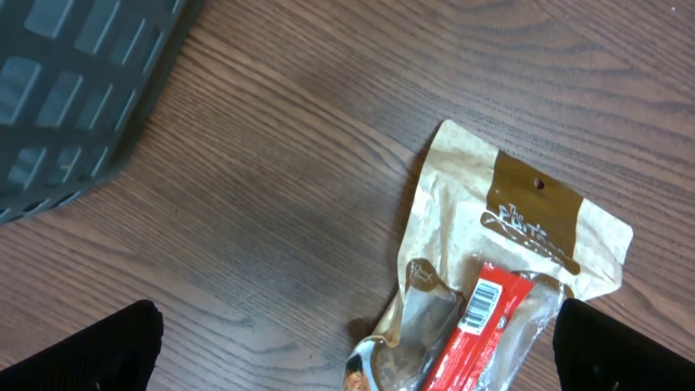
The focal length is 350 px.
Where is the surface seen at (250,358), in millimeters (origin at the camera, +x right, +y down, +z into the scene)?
(-73, 121, 262)

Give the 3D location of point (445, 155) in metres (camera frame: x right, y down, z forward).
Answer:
(0.063, -0.026, 0.228)

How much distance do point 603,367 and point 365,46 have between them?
219 mm

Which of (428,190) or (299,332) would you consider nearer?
(428,190)

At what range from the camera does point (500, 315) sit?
206 mm

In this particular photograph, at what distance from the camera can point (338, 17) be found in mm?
237

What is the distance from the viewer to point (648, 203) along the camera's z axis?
0.804ft

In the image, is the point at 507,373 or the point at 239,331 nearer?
the point at 507,373

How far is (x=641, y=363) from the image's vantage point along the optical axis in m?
0.065

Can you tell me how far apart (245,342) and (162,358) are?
66mm

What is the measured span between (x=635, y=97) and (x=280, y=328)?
297mm

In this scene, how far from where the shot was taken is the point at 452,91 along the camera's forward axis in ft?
0.789

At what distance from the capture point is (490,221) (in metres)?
0.213

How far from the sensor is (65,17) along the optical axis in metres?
0.132

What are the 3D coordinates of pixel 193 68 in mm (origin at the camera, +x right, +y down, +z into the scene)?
(-107, -88, 242)

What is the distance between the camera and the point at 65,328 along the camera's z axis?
0.262m

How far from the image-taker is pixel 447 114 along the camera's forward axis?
0.242m

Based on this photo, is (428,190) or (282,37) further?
(282,37)

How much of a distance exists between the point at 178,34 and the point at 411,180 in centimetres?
17.8

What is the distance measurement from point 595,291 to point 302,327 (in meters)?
0.201

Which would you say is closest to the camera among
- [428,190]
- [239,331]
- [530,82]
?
[428,190]

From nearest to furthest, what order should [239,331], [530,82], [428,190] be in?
1. [428,190]
2. [530,82]
3. [239,331]

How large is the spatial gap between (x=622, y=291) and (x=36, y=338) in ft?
1.426
